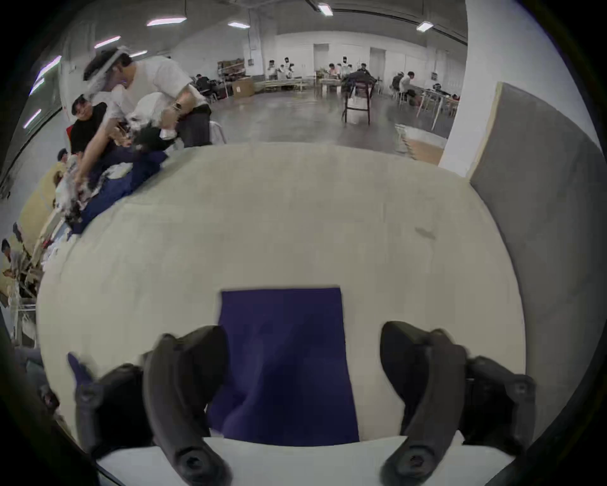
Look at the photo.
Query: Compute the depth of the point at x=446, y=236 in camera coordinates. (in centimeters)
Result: ~26.5 cm.
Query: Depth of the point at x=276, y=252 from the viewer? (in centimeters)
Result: ~25.6 cm.
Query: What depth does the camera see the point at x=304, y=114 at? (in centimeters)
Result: ~257.5 cm.
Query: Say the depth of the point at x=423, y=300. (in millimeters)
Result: ~200 mm.
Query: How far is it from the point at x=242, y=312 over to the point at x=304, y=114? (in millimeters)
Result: ~3322 mm.
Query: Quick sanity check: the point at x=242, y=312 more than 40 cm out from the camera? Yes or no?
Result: No.
